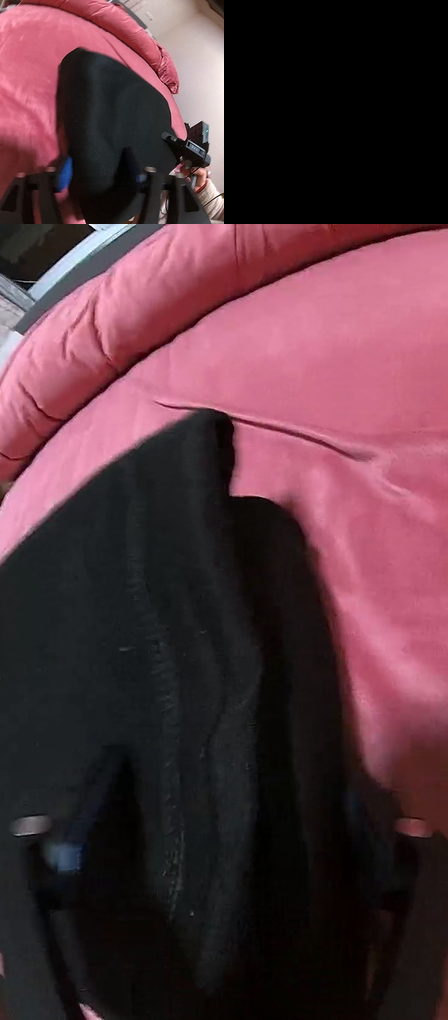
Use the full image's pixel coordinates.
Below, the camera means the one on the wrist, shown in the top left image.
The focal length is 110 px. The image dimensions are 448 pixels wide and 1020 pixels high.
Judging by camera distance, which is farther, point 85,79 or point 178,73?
point 178,73

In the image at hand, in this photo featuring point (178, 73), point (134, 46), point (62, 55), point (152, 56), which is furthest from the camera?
point (178, 73)

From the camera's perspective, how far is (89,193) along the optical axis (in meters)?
0.077

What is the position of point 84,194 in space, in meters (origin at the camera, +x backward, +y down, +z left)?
(-0.077, 0.080, 0.024)

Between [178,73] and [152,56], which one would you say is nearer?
[152,56]

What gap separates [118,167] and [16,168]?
0.111m

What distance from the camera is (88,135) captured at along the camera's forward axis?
0.096m

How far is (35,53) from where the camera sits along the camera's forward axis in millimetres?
134

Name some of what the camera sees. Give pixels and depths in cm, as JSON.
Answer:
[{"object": "pink bed", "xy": [13, 83], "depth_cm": 9.4}]

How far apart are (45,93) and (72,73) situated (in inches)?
1.96

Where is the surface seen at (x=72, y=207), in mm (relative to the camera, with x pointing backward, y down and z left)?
(-77, 107, 41)

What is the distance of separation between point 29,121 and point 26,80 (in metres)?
0.062

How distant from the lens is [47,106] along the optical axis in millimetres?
125

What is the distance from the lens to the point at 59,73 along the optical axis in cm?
15.1

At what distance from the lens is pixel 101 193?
3.10 inches

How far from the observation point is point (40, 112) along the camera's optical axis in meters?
0.116

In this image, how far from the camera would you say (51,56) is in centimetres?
15.8

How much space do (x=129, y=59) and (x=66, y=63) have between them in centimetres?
40.1
